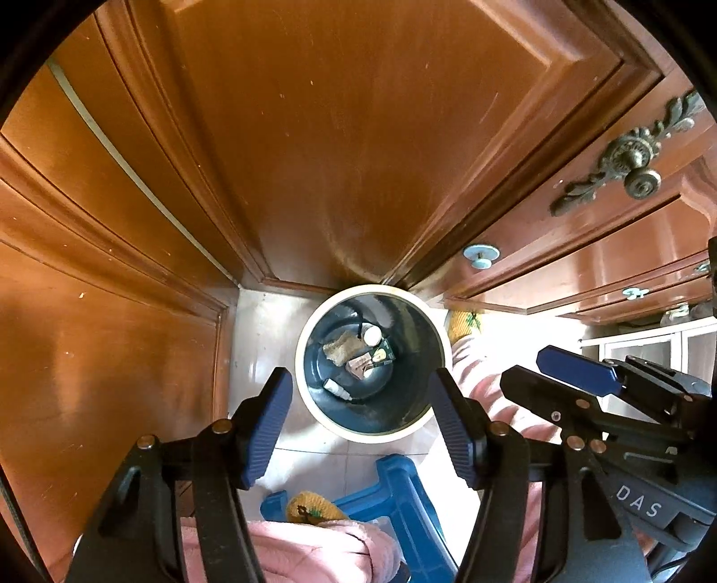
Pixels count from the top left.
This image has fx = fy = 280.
What's the as-the-crow-flies distance from the wooden cabinets at (314, 135) to the point at (445, 148) in millimeters? Format: JSON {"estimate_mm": 76}
Which is the closer of the two, the wooden cabinets at (314, 135) or the point at (541, 298)? Format: JSON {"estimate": "wooden cabinets at (314, 135)"}
How much is the distance from the point at (273, 199) to the point at (575, 275) in millimeters? Format: JSON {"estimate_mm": 409}
Estimate how far from the lens the point at (152, 157) is. (in millimeters) Format: JSON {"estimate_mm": 144}
